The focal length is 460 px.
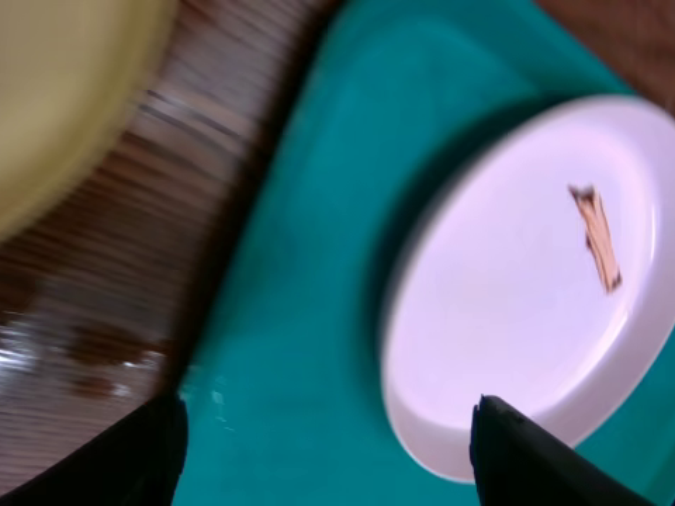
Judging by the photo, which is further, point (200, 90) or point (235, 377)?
point (235, 377)

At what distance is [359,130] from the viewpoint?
161 mm

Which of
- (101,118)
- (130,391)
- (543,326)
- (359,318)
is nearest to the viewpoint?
(101,118)

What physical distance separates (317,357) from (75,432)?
9.1 cm

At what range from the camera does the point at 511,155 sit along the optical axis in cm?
19.2

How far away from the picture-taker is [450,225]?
0.627ft

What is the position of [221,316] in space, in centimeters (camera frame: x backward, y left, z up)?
(-16.4, 4.2, -2.3)

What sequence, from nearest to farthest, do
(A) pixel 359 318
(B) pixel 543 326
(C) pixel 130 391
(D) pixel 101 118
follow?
1. (D) pixel 101 118
2. (C) pixel 130 391
3. (A) pixel 359 318
4. (B) pixel 543 326

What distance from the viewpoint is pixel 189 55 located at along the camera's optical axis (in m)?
0.133

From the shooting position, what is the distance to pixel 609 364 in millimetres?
268

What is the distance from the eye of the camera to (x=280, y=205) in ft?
0.521

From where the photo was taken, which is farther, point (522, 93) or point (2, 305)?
point (522, 93)

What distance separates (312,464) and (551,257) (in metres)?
0.151

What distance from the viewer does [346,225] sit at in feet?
0.566

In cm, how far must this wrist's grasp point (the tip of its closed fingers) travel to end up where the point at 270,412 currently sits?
10.0

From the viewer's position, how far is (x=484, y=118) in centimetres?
18.2

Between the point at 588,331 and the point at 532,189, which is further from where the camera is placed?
the point at 588,331

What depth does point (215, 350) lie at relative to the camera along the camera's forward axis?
0.167 m

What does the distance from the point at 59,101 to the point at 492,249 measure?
173 millimetres

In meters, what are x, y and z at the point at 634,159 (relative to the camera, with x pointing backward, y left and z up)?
(-0.220, -0.143, 0.045)

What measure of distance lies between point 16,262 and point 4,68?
5.4 cm

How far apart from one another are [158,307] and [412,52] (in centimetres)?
12.4

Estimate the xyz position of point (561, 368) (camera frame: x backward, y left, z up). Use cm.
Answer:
(-26.0, -12.7, -6.6)

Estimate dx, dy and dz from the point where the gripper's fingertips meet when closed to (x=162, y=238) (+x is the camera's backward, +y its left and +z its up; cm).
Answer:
(-5.2, 5.4, 3.9)

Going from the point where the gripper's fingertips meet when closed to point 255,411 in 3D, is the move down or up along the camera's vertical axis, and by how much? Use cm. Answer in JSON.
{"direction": "down", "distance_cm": 3.0}

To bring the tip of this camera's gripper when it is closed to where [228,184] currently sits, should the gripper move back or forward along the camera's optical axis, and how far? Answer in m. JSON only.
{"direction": "forward", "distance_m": 0.055}

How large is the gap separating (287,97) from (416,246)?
7.8cm
